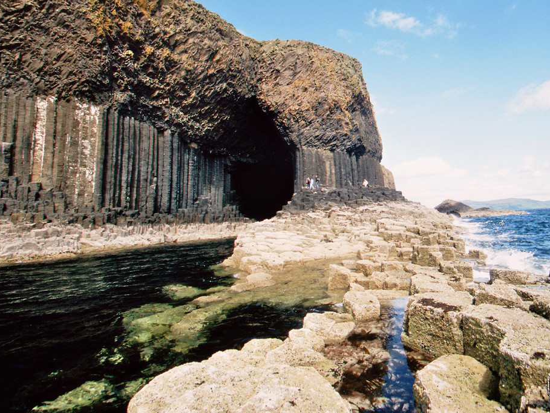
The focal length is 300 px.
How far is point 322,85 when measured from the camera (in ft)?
98.5

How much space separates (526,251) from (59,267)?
2032 centimetres

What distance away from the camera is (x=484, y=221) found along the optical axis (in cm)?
4838

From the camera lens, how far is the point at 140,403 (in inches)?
104

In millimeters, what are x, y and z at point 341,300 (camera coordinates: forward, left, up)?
(6247, -1398, -1951)

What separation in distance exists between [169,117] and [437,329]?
2466cm

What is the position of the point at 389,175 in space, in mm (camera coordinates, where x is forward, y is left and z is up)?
(55126, -21378, 5687)

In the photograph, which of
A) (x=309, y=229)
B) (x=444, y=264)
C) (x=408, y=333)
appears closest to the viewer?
(x=408, y=333)

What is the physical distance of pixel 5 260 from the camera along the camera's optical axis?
13429 mm

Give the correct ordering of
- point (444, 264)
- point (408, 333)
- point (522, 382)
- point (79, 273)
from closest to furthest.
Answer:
point (522, 382) < point (408, 333) < point (444, 264) < point (79, 273)

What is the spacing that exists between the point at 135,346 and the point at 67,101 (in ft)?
64.3

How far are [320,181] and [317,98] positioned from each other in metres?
8.23

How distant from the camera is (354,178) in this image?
33343 millimetres

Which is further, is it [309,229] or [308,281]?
[309,229]

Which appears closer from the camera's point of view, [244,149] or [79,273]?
[79,273]

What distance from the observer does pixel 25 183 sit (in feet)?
55.3

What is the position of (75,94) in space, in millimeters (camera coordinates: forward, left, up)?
(19077, 12345, 6927)

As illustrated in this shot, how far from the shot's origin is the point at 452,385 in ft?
8.83

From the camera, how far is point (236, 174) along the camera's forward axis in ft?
117

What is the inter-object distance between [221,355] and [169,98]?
2398 cm

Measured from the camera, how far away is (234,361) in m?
3.32

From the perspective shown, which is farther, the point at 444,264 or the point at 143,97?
the point at 143,97

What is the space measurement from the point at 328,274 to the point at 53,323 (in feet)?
21.1
